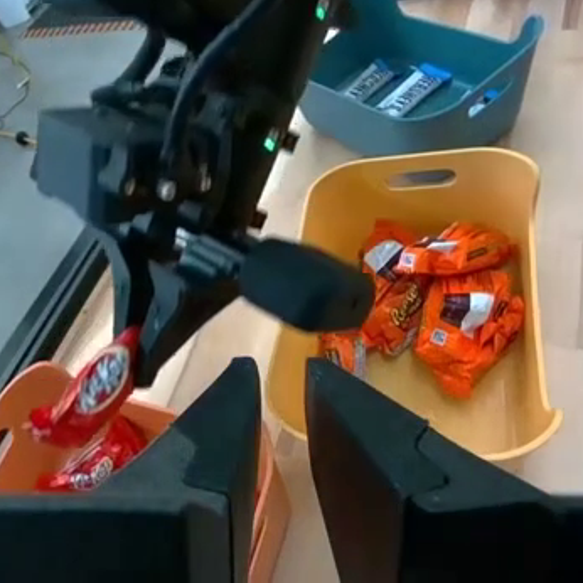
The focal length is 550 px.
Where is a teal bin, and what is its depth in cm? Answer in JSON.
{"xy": [460, 118], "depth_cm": 39.3}
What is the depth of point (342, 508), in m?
0.081
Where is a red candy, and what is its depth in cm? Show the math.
Pixel: (68, 422)
Edge pixels: (45, 440), (136, 359)
Span in the image = sqrt((136 - 45)^2 + (440 - 359)^2) = 122 px
Real span ≈ 5.6 cm
Depth = focal length * real span / span in the image = 550 * 5.6 / 122 = 25.2 cm
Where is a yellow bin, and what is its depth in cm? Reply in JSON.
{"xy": [427, 189], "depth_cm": 37.7}
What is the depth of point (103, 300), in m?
0.505
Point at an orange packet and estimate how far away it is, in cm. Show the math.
Pixel: (472, 312)
Edge pixels: (428, 295), (501, 352)
Span in the image = sqrt((501 - 428)^2 + (352 - 295)^2) = 93 px
Real span ≈ 5.3 cm
Depth = focal length * real span / span in the image = 550 * 5.3 / 93 = 31.3 cm
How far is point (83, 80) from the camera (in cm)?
283.6
